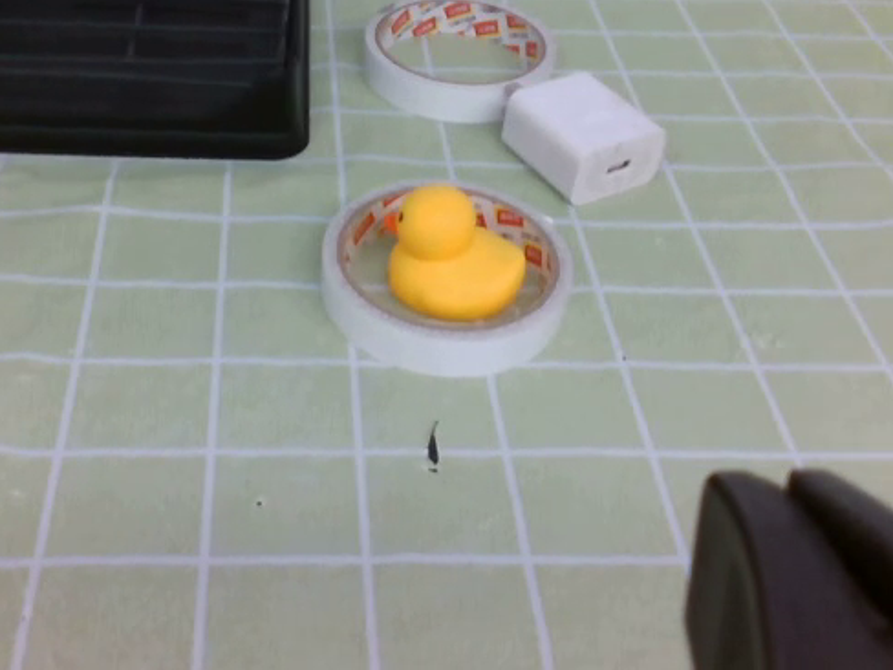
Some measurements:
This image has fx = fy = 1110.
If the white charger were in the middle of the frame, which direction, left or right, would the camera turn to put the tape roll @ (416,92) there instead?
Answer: left
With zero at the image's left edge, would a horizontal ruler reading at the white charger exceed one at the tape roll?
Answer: yes
